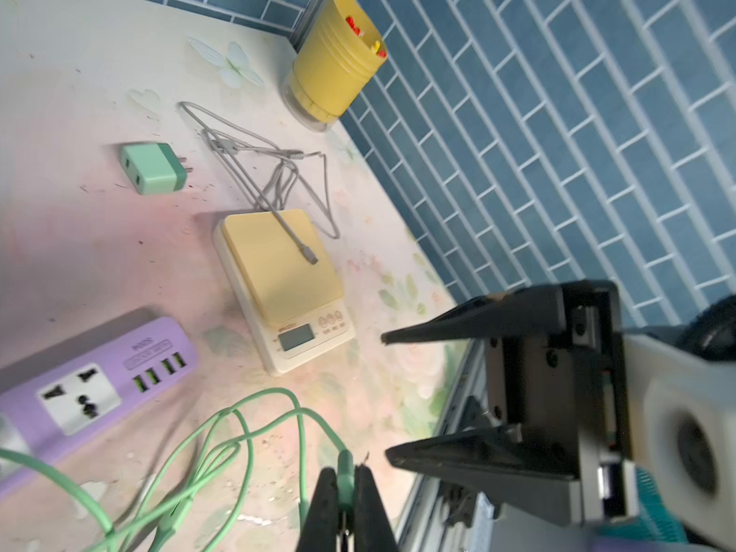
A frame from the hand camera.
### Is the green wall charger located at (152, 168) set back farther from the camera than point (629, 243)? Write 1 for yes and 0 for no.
0

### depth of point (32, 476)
17.3 cm

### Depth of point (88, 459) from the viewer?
19.5 cm

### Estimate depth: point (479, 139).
62.3 cm

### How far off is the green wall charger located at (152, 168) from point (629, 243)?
72.5 cm

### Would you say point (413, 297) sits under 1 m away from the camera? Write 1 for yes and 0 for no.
1

